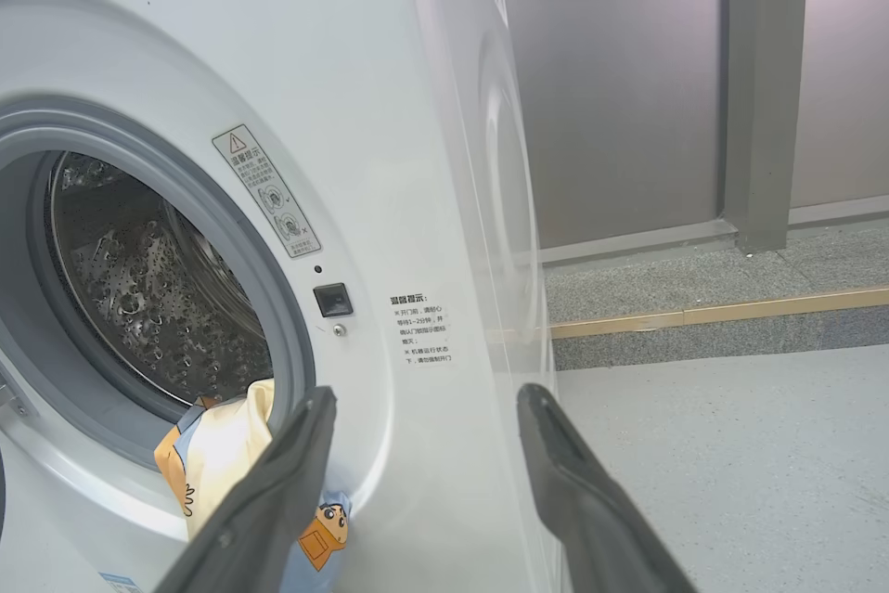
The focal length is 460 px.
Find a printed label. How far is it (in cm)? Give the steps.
Location: (241, 151)
Edge pixels: (229, 132), (310, 252)
Size in the image = √((310 − 229)² + (252 − 132)²) = 145 px
Actual size ≈ 8.3 cm
Depth = focal length × actual size / size in the image = 460 × 8.3 / 145 = 26.3 cm
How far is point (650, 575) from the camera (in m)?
0.064
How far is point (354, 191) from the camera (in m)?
0.248
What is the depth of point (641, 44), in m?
0.966
